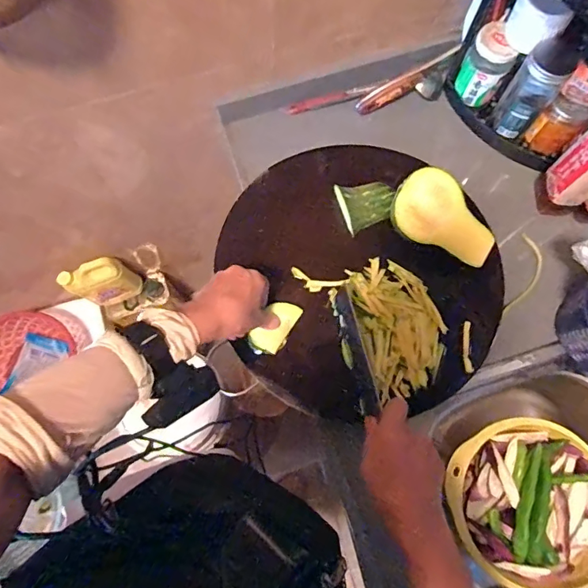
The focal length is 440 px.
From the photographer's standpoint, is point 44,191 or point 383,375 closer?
point 383,375

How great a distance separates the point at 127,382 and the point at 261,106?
1.585 feet

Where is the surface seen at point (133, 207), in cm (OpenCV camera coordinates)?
(-39.4, -21.2, 109.8)

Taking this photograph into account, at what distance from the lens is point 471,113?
2.238 feet

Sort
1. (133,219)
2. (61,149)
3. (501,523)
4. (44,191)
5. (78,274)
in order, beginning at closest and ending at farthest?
(501,523)
(61,149)
(44,191)
(78,274)
(133,219)

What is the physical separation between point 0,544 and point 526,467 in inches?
24.98

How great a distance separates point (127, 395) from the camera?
1.220 feet

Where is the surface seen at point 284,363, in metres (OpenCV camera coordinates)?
(-0.012, 0.088, 0.563)

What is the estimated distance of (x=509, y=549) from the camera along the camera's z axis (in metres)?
0.611

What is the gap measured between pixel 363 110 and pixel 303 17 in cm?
17.2

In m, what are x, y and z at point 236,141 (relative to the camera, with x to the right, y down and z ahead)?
(-0.091, -0.241, 0.706)

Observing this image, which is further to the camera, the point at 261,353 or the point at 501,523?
the point at 501,523

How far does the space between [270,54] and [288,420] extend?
48.5 centimetres

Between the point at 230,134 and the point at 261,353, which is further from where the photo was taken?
the point at 230,134

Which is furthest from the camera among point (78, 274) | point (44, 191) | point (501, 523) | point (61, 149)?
point (78, 274)

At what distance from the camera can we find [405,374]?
0.547 meters

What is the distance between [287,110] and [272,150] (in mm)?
65

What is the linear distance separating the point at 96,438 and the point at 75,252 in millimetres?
892

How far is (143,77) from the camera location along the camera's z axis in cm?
61.1

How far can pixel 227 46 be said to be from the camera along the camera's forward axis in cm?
59.4

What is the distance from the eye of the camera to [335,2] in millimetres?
556

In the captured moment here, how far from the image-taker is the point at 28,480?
309 millimetres

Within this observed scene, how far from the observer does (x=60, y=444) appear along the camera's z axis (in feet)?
1.068
